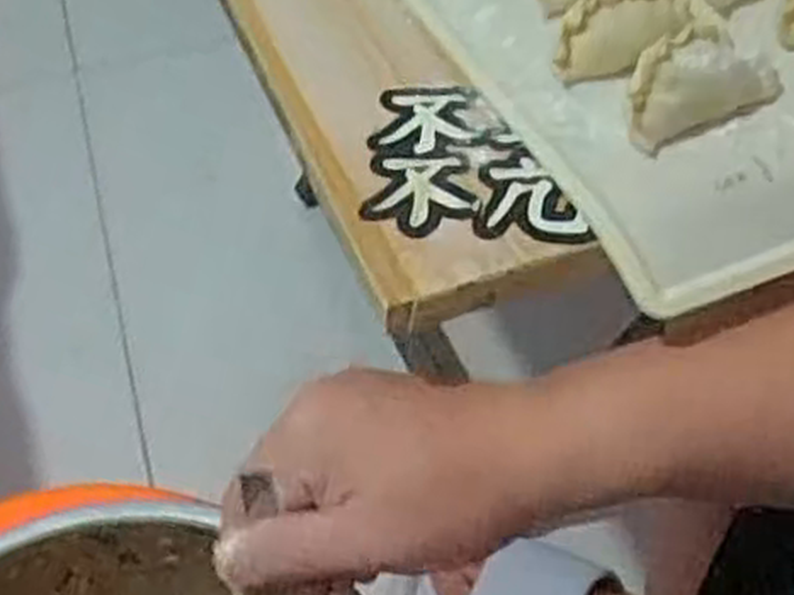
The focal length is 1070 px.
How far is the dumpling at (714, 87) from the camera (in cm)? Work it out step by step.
Edges: (629, 133), (775, 70)
Real size ≈ 5.4 cm
Size in pixels = sqrt((775 - 629)^2 + (133 - 70)^2) = 159 px
Depth = focal length * real size / size in pixels = 1070 * 5.4 / 159 = 36.3 cm
